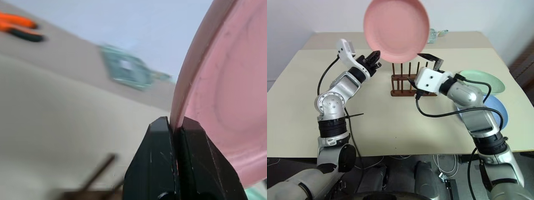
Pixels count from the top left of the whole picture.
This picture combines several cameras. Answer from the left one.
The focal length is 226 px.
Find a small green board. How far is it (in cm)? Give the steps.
Pixel: (128, 69)
Edge pixels: (101, 56), (152, 82)
Span in the image = sqrt((152 - 101)^2 + (82 - 56)^2) = 57 px
True span ≈ 14.5 cm
Depth = focal length * true span / span in the image = 226 * 14.5 / 57 = 57.5 cm
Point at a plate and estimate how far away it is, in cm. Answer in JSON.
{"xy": [264, 80], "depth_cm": 13.5}
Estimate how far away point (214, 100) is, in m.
0.120
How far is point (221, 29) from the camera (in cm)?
6.2
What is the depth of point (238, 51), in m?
0.107
